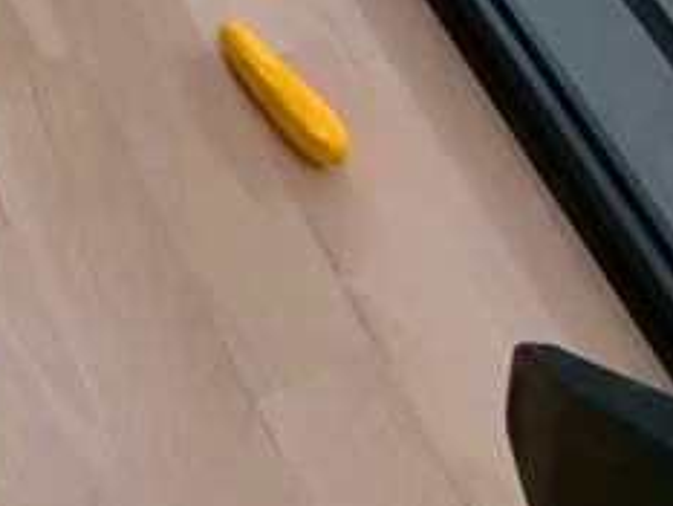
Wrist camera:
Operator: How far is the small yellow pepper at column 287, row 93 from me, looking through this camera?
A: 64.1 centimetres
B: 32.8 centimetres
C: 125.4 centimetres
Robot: B: 32.8 centimetres
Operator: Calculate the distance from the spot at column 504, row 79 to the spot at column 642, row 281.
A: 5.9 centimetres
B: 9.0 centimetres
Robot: B: 9.0 centimetres
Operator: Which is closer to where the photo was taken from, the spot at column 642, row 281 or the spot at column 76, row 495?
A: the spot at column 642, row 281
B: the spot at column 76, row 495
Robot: B: the spot at column 76, row 495
